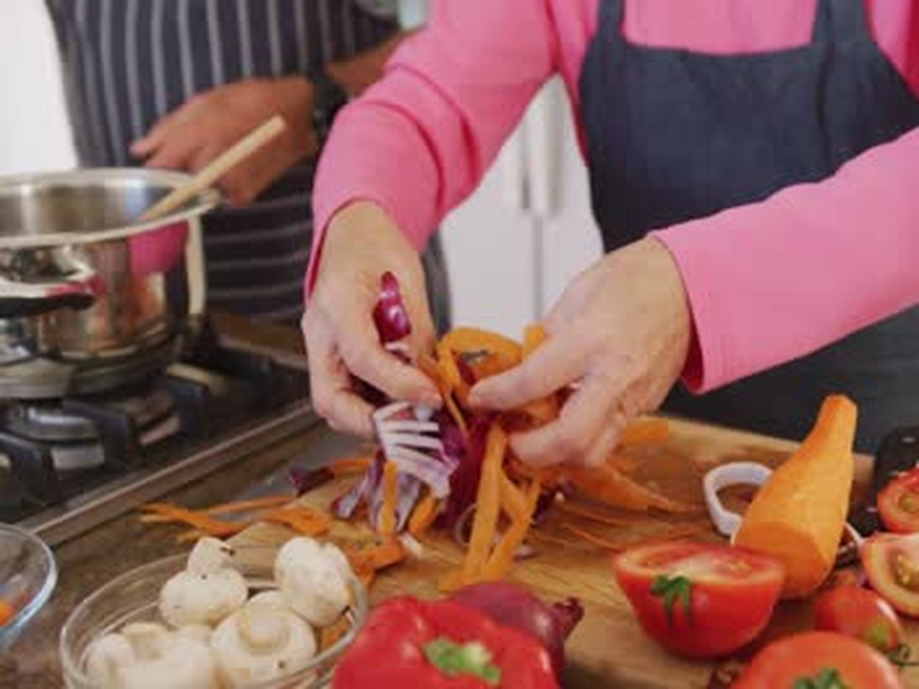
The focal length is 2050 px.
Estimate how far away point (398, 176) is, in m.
1.242
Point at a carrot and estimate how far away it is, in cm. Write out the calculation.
Pixel: (808, 502)
Endpoints: (784, 593), (841, 395)
Span in pixels = √((841 - 784)² + (593 - 395)²) = 206 px
True span ≈ 10.2 cm
Depth = focal length × true span / span in pixels = 2050 × 10.2 / 206 = 101.5 cm
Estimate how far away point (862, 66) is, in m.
1.213
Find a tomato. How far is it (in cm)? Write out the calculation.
Pixel: (700, 593)
Endpoints: (617, 580), (774, 604)
Span in pixels = √((774 - 617)² + (604 - 580)²) = 159 px
True span ≈ 7.3 cm
Depth = focal length × true span / span in pixels = 2050 × 7.3 / 159 = 94.1 cm
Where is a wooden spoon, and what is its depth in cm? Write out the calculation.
Pixel: (215, 168)
Endpoints: (137, 220), (283, 118)
Span in pixels = √((283 - 137)² + (220 - 118)²) = 178 px
True span ≈ 11.1 cm
Depth = focal length × true span / span in pixels = 2050 × 11.1 / 178 = 127.8 cm
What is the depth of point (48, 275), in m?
1.152
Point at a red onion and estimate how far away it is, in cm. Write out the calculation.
Pixel: (526, 614)
Endpoints: (458, 591), (570, 632)
Span in pixels = √((570 - 458)² + (632 - 591)²) = 119 px
True span ≈ 5.3 cm
Depth = focal length × true span / span in pixels = 2050 × 5.3 / 119 = 91.3 cm
